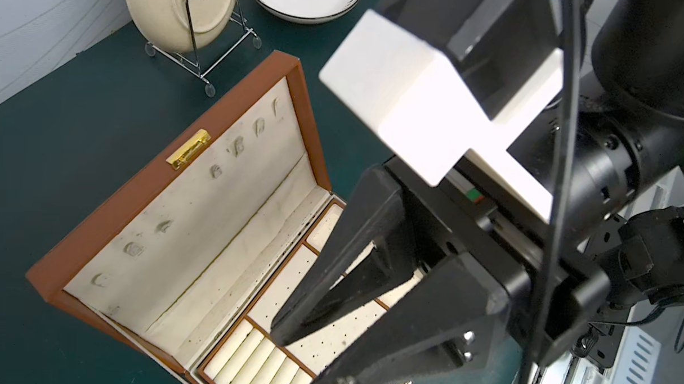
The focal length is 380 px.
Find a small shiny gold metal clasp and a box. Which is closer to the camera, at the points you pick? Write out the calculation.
Small shiny gold metal clasp: pixel (185, 154), depth: about 25.4 cm
Box: pixel (177, 269), depth: about 31.4 cm
Comparison: 25.4 < 31.4
Answer: small shiny gold metal clasp
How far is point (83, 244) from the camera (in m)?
0.23
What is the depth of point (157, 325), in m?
0.32
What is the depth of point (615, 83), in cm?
14.3
